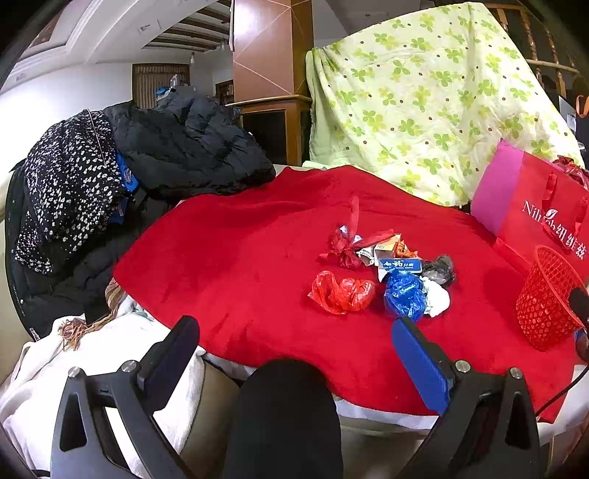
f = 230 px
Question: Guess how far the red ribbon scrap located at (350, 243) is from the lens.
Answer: 0.502 m

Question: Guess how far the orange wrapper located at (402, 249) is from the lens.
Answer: 0.462 m

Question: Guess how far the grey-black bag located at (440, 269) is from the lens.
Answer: 0.377 m

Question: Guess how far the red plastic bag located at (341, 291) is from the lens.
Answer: 0.345 m

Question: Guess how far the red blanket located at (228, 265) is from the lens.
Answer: 0.499 m

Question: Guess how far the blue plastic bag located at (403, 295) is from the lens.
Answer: 0.339 m

